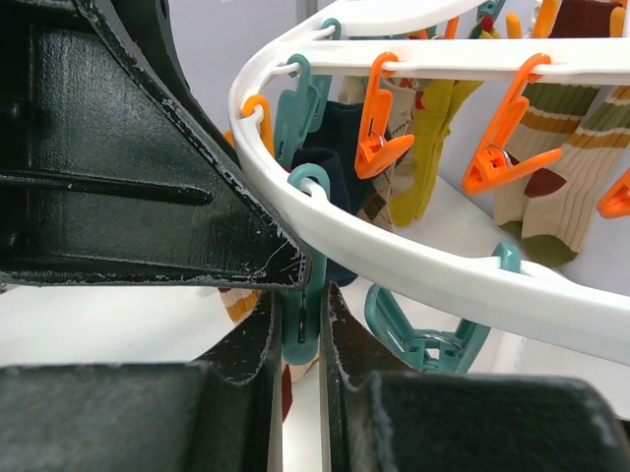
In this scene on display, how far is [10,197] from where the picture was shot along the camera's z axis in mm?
89

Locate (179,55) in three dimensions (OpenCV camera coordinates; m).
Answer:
(-0.196, -0.266, 0.553)

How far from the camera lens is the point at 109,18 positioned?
90 millimetres

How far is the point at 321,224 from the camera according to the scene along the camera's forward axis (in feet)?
0.36

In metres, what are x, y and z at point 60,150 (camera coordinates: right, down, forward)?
(-0.061, -0.021, 0.091)

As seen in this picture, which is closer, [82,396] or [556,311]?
[82,396]

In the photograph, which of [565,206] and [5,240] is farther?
[565,206]

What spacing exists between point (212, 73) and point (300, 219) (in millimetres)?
565

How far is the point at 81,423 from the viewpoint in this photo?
3.1cm

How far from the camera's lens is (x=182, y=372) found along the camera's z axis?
0.114 ft

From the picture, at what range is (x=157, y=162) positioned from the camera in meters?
0.10

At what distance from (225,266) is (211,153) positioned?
0.03 metres

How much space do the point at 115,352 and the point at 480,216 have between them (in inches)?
21.79

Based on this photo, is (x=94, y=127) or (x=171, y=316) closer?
(x=94, y=127)

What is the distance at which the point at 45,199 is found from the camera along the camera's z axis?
92mm

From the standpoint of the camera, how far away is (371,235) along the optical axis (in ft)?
0.33

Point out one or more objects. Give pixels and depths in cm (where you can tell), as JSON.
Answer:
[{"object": "hanger", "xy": [413, 258]}, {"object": "teal clip", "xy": [299, 329], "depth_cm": 12.8}]

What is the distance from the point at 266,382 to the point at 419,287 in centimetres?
4.7
